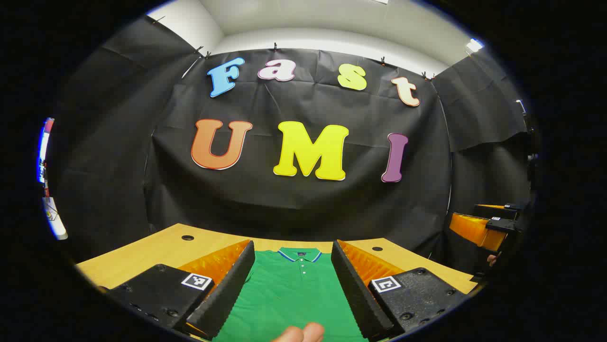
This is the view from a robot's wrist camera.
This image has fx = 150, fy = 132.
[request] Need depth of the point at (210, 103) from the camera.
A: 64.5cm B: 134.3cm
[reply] A: 64.5cm
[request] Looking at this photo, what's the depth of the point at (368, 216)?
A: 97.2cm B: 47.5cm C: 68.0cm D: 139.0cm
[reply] C: 68.0cm
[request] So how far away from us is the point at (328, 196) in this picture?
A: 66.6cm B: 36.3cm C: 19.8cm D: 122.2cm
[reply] A: 66.6cm
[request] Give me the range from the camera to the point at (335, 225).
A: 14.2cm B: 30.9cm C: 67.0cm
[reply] C: 67.0cm
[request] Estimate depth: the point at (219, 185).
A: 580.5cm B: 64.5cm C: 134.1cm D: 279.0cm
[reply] B: 64.5cm
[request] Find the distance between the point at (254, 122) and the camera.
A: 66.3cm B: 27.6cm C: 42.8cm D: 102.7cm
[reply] A: 66.3cm
